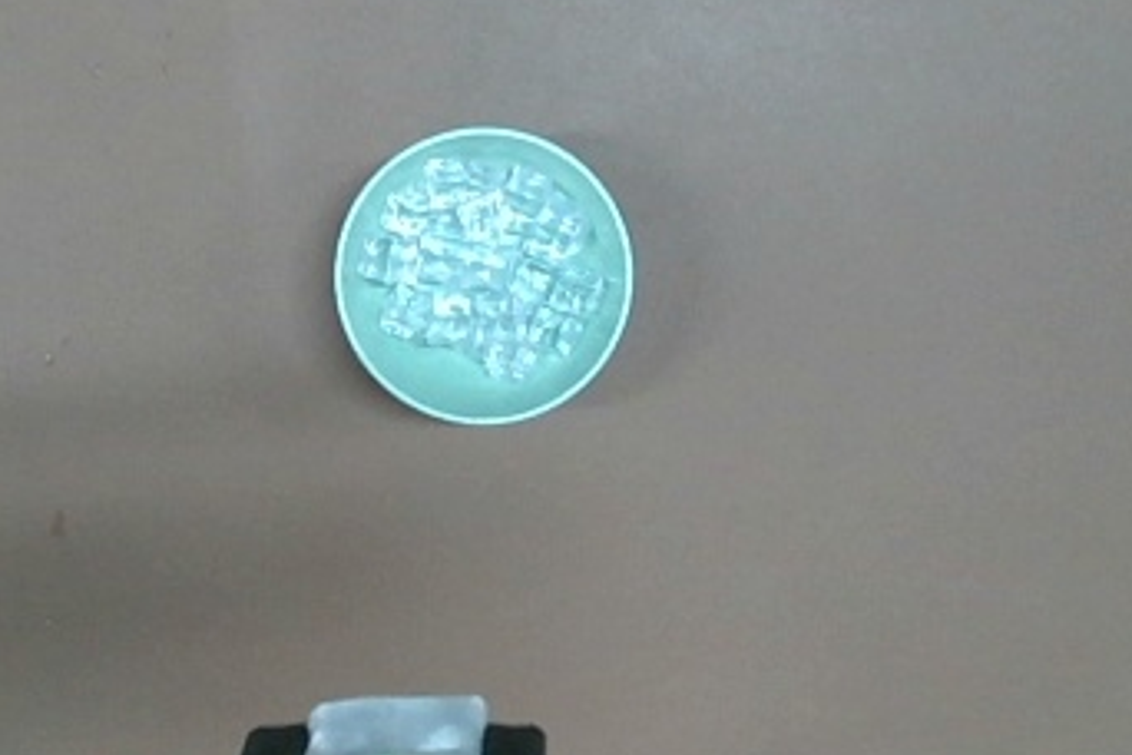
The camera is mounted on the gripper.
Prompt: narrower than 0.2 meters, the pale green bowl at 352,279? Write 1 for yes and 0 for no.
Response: 1

